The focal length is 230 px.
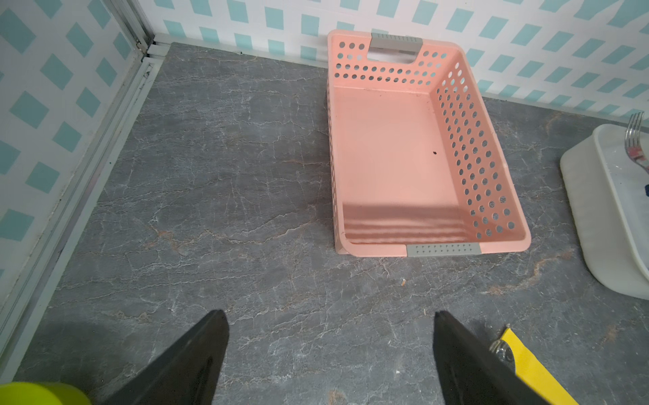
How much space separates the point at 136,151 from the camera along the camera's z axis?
306 millimetres

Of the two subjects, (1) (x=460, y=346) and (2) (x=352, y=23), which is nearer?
(1) (x=460, y=346)

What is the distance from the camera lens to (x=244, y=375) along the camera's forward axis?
23.4cm

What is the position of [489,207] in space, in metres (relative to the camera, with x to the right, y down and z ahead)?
(0.204, 0.015, 0.289)

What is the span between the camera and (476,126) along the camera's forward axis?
0.313m

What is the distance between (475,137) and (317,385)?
34.9cm

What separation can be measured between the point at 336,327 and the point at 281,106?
308 mm

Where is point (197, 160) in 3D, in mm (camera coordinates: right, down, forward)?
(-182, -46, 313)

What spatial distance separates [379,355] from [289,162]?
0.255 metres

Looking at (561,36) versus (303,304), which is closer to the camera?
(303,304)

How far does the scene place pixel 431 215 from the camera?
0.327m

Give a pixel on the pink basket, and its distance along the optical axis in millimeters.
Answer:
(396, 158), 355 millimeters

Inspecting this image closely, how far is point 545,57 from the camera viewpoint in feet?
1.356

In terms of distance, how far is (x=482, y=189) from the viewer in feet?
0.988

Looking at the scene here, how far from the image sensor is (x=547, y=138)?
0.423 metres

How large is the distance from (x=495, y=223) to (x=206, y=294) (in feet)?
1.154

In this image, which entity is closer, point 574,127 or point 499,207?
point 499,207

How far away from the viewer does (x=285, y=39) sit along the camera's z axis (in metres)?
0.412
